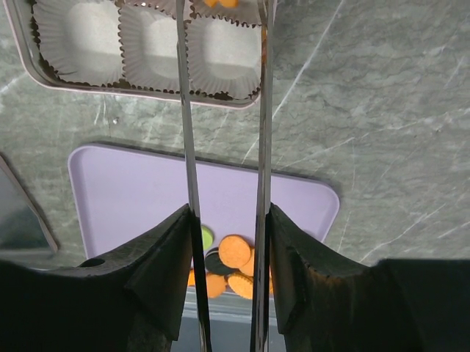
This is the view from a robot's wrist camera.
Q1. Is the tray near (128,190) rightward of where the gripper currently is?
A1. No.

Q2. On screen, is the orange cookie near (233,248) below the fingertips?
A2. Yes.

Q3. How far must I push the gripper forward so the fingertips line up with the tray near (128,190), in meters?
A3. 0.123 meters.

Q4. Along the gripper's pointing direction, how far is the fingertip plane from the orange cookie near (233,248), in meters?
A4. 0.082 meters.

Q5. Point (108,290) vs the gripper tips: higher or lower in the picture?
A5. Lower.

